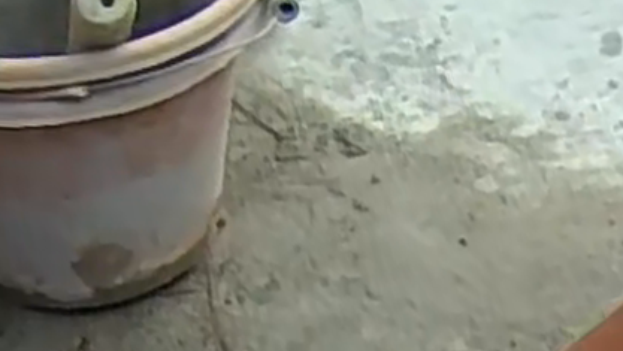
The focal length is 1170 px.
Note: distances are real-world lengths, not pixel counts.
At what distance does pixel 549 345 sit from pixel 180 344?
0.251m

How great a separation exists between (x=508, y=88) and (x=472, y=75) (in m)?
0.038

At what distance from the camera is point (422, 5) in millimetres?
1172

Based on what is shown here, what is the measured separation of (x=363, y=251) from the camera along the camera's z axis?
0.873m

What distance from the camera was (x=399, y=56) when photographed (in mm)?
1102

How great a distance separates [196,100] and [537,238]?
0.961 feet

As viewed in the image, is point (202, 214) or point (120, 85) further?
point (202, 214)

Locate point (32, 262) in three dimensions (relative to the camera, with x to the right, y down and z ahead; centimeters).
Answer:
(-19.1, 5.9, 79.4)

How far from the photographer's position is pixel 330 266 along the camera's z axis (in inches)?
33.91

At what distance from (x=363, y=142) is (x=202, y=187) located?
217mm

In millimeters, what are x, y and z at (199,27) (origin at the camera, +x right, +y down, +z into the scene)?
(-66, -87, 688)

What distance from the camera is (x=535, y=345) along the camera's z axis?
2.619ft

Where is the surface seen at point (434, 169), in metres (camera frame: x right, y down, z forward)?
(0.099, -0.005, 0.960)

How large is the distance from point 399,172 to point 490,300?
16.4 centimetres

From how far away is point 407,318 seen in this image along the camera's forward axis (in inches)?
32.25

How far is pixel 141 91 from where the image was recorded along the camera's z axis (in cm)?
69.1

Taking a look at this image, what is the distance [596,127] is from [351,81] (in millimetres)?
223

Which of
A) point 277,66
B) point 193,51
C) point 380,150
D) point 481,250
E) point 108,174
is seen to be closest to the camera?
point 193,51

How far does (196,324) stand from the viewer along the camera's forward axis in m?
0.836

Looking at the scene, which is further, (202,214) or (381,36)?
(381,36)

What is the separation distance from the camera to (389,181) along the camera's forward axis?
94.5 centimetres

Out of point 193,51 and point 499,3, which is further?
point 499,3

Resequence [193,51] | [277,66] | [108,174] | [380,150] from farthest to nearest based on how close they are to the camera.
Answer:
[277,66] → [380,150] → [108,174] → [193,51]
